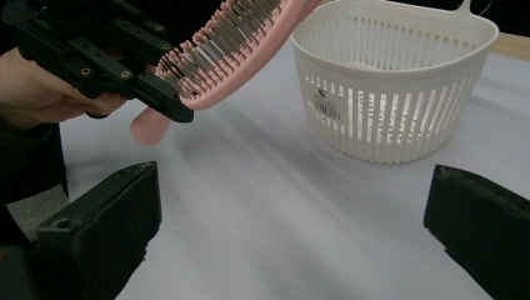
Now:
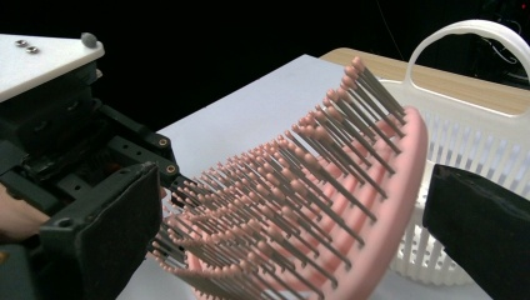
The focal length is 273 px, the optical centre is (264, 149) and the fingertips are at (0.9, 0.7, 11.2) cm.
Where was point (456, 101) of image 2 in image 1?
[408, 7]
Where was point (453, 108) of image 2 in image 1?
[402, 11]
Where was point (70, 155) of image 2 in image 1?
[79, 20]
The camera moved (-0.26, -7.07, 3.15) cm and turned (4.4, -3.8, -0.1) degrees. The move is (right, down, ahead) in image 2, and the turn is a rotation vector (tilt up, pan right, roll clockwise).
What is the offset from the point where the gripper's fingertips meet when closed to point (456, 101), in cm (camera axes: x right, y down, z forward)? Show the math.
Match in image 1: (408, 7)
Lens distortion: small
Without the rotation = (408, 7) rotated by (-4.4, 3.8, 0.1) degrees = (426, 28)
Parallax in y = 28 - 101 = -73 px
Pixels from centre = 28 - 149 = -121 px
Depth = (focal length · move down - pixels from centre · move ahead) / parallax = (273 · (-7.07) - (-121) · 3.15) / (-73) = (-1930.11 - (-381.15)) / (-73) = -1548.96 / (-73) = 21.2 cm
Right of the camera ≈ 15.1 cm
Down from the camera ≈ -3.8 cm
Offset = (right, down, depth) - fingertips = (15.1, -3.8, 21.2) - (0.9, 0.7, 11.2) = (14.2, -4.5, 10.0) cm
Would the fingertips close on that exact spot? no
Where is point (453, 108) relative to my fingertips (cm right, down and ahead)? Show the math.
Match in image 1: (402, 11)
Lens distortion: small
Without the rotation = (402, 11) rotated by (-4.4, 3.8, 0.1) degrees = (420, 32)
Parallax in y = 32 - 108 = -76 px
Pixels from centre = 32 - 149 = -117 px
Depth = (focal length · move down - pixels from centre · move ahead) / parallax = (273 · (-7.07) - (-117) · 3.15) / (-76) = (-1930.11 - (-368.55)) / (-76) = -1561.56 / (-76) = 20.5 cm
Right of the camera ≈ 14.3 cm
Down from the camera ≈ -3.2 cm
Offset = (right, down, depth) - fingertips = (14.3, -3.2, 20.5) - (0.9, 0.7, 11.2) = (13.4, -3.9, 9.3) cm
Would the fingertips close on that exact spot? no
